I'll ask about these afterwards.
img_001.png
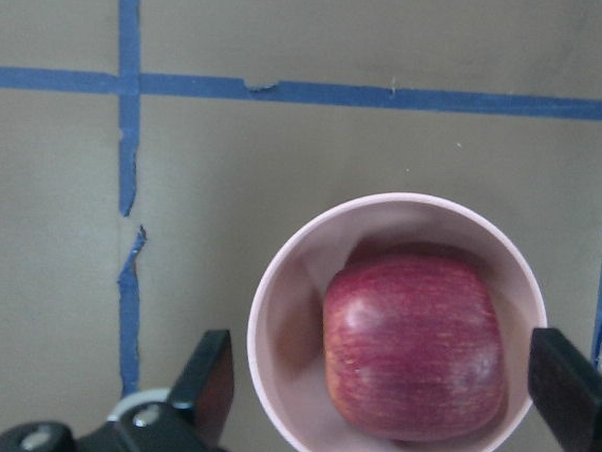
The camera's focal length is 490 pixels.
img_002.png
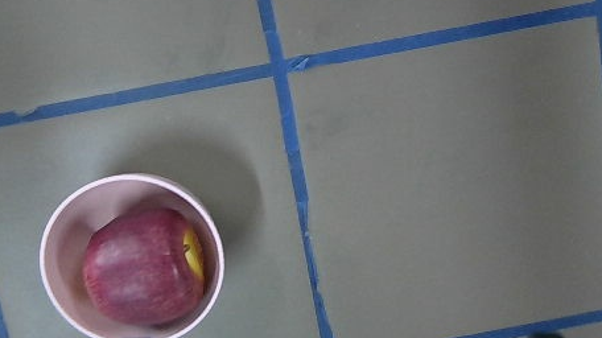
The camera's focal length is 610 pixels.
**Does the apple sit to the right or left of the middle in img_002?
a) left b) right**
a) left

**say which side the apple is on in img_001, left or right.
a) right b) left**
a) right

